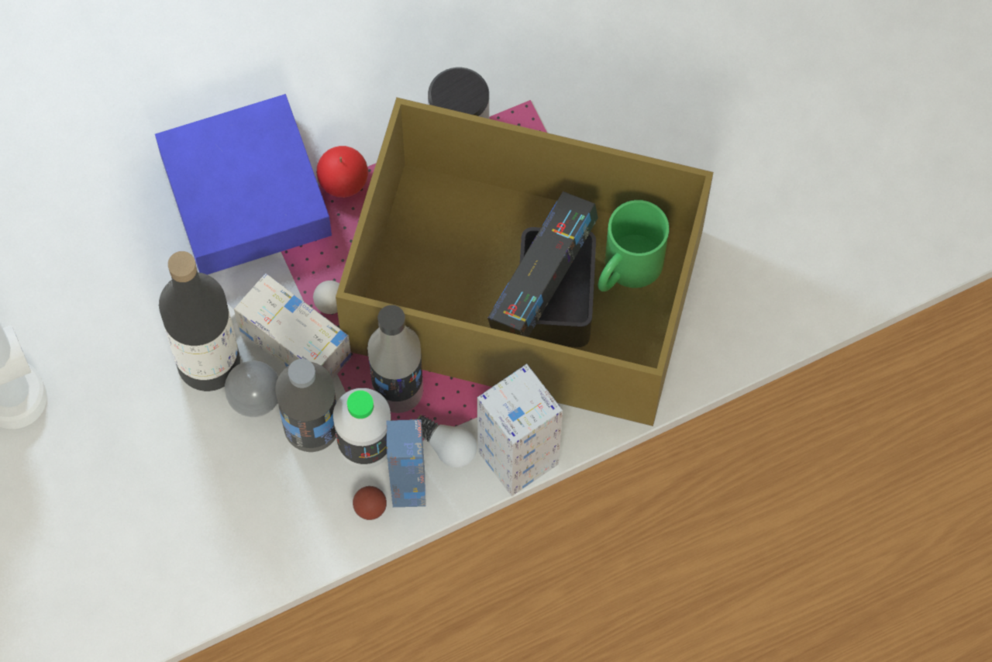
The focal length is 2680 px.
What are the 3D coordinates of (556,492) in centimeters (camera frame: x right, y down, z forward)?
(8.9, 23.7, 394.0)

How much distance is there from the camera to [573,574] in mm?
3895

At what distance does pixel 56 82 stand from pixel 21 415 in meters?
0.451

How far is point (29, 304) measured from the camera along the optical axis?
3.222 meters

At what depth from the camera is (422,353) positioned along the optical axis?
10.300ft

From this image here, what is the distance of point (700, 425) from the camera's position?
3.978m

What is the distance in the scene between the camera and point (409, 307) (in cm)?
321.6

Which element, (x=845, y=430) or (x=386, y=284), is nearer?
(x=386, y=284)

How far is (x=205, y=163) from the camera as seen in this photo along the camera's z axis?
10.576ft

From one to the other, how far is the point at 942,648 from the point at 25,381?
1.450 metres

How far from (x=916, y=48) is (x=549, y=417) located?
2.461ft

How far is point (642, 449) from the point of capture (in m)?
3.964

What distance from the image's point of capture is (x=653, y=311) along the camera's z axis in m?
3.215

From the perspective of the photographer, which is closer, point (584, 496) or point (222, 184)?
point (222, 184)

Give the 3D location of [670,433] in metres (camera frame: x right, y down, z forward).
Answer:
(0.259, 0.152, 3.974)

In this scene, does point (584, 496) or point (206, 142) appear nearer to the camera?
point (206, 142)

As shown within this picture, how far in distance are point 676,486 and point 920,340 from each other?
43.7cm
